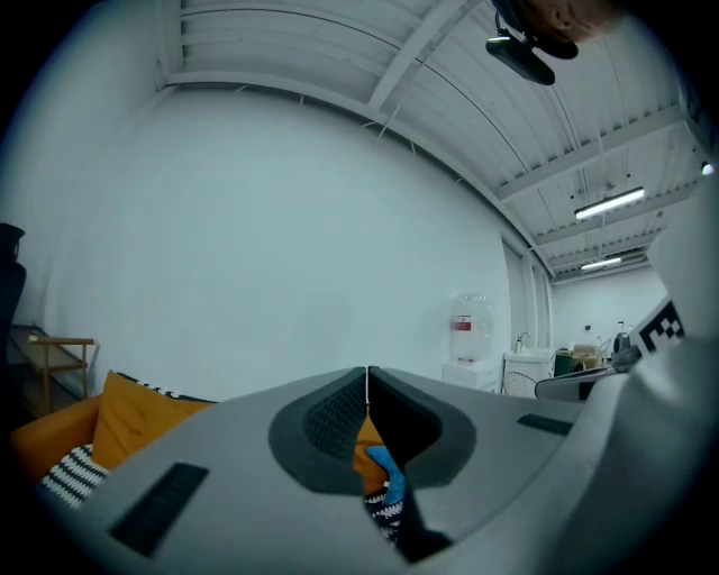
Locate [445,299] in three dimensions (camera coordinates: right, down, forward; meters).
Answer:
(0.608, 0.099, 1.169)

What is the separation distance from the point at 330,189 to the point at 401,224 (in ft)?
1.691

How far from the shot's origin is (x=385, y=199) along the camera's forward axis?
42.96 inches

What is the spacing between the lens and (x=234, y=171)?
2.262 feet

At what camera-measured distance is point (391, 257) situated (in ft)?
3.342

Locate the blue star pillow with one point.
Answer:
(383, 466)

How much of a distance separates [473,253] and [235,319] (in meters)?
1.891

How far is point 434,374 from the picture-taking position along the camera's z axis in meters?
1.011

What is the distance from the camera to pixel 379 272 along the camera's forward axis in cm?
96.1

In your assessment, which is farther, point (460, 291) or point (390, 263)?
point (460, 291)

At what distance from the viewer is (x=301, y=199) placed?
83.9cm

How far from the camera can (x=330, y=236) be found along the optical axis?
2.866 feet

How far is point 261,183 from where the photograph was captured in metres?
0.752

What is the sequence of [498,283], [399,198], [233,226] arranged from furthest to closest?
[498,283]
[399,198]
[233,226]

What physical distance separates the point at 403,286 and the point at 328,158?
0.975 m

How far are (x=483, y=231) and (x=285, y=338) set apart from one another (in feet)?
7.135

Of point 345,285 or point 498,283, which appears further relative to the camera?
point 498,283

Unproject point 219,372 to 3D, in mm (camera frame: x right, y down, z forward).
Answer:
(-598, 363, 541)
